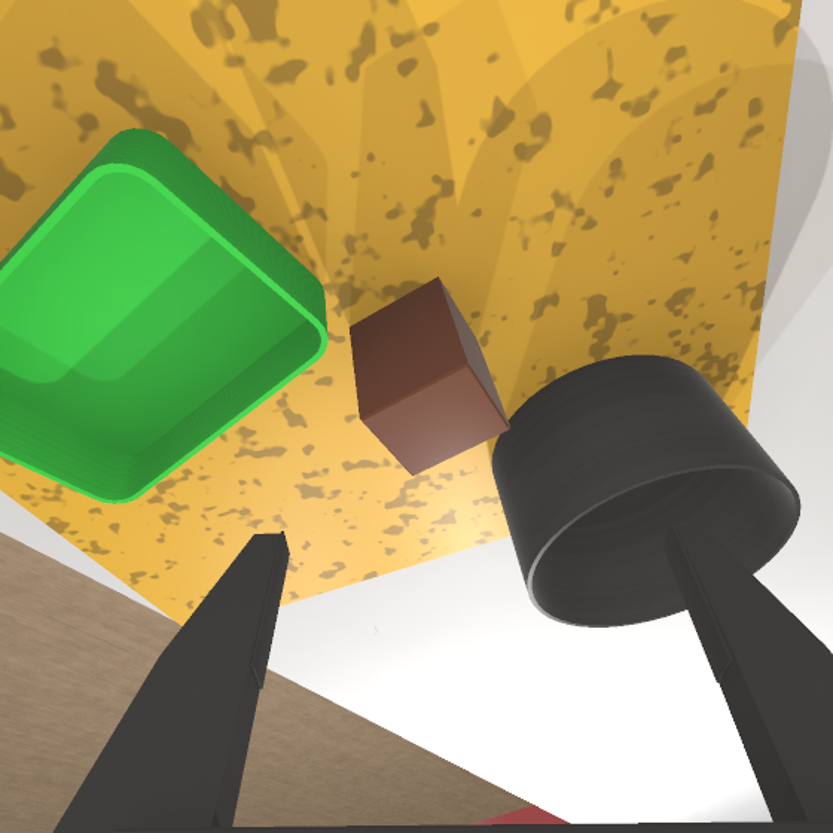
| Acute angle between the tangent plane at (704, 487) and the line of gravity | 1 deg |
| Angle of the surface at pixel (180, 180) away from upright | 0 deg |
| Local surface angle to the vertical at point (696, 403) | 1 deg |
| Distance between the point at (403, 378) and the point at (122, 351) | 8.7cm |
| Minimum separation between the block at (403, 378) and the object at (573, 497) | 3.4cm |
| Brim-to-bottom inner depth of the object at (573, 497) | 4.7cm |
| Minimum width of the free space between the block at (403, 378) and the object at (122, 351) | 1.0cm |
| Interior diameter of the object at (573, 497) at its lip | 9.0cm |
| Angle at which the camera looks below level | 46 deg |
